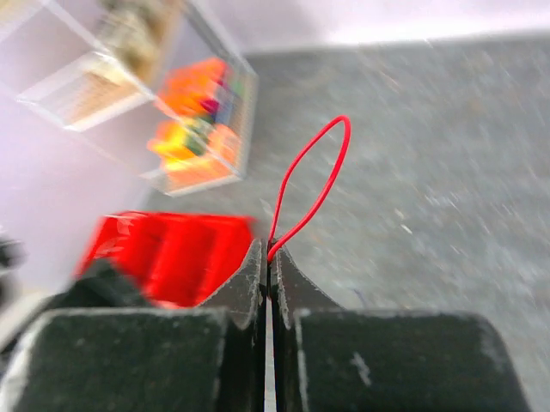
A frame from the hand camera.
### At what distance from the camera does pixel (469, 227) appear?
a. 41.4 cm
b. 63.2 cm
a

### I want the one farther from the camera, pixel (129, 119) or pixel (479, 238).
a. pixel (479, 238)
b. pixel (129, 119)
b

### Estimate the distance from the camera to pixel (302, 111).
a. 120.4 cm
b. 66.4 cm
b

### Can you measure pixel (326, 247) to pixel (469, 227)?
a. 19.0 cm
b. 30.0 cm
c. 12.0 cm
d. 7.6 cm
a

### What's the camera depth reading for pixel (326, 247)?
a. 50.1 cm
b. 26.3 cm
a

